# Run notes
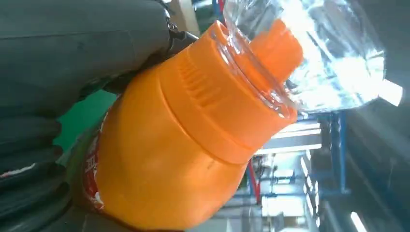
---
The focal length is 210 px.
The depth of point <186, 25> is 34.5 inches.
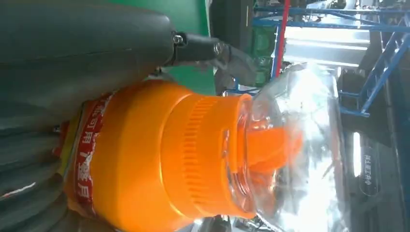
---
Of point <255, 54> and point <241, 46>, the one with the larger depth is point <255, 54>.
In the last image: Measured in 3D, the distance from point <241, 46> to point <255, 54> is 73.6 inches.
